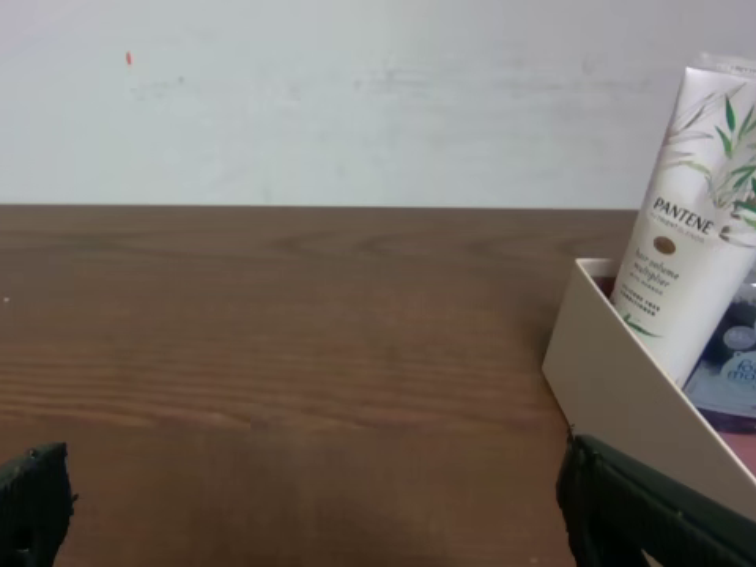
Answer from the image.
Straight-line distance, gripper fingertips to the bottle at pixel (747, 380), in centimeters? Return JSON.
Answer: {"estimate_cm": 32.2}
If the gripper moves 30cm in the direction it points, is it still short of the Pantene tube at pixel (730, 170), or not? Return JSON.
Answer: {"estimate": false}
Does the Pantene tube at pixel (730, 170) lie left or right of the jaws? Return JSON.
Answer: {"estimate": "right"}
